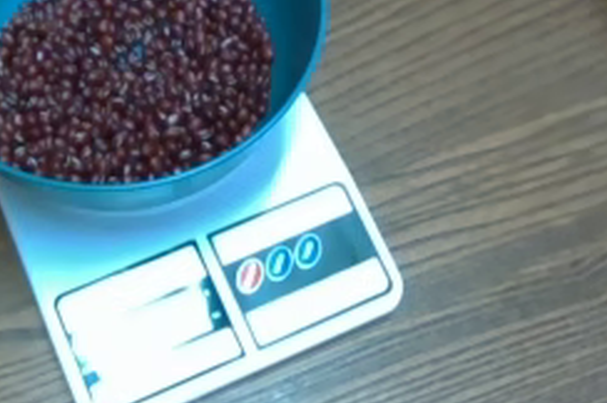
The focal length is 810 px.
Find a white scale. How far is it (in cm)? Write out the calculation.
Position in the image: (187, 289)
Opposite edges: (41, 308), (356, 192)
Size in the image = √((356 - 41)² + (308 - 192)²) = 336 px
True size ≈ 15.1 cm
Depth = focal length · true size / size in the image = 810 · 15.1 / 336 = 36.4 cm
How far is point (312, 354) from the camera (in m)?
0.364
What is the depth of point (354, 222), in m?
0.367
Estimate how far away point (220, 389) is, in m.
0.358
